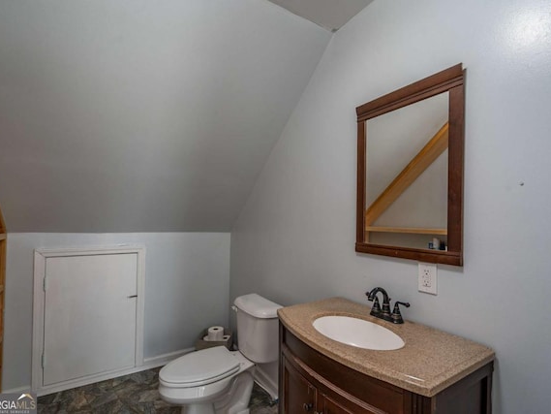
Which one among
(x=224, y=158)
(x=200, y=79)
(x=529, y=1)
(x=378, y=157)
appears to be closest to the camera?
(x=529, y=1)

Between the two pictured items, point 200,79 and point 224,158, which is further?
point 224,158

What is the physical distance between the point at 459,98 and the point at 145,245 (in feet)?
7.97

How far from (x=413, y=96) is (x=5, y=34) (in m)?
1.79

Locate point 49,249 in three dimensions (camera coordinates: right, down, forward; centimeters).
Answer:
(-165, 31, 217)

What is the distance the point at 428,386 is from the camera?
72 cm

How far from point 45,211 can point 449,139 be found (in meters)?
2.47

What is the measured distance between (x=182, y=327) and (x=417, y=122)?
8.31 feet

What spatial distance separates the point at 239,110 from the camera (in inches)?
74.4

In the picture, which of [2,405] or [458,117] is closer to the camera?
[458,117]

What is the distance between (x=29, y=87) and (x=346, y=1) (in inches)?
64.7

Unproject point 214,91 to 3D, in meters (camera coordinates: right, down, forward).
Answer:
(-0.37, -0.70, 1.75)

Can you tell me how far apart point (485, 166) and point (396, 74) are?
1.98 feet

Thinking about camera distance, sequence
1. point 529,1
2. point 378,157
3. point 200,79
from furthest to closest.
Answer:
point 200,79 → point 378,157 → point 529,1

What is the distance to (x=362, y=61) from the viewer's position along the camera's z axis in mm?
1498

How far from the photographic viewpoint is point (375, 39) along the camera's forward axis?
143 centimetres

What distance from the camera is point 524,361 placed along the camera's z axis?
2.94 ft

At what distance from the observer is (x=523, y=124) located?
0.91 metres

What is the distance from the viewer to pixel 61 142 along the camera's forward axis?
1719 millimetres

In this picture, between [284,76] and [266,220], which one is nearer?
[284,76]

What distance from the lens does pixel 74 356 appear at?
2.23 metres

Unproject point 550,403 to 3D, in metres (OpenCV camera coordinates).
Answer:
(0.84, 0.60, 0.85)

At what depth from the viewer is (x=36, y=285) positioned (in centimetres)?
212
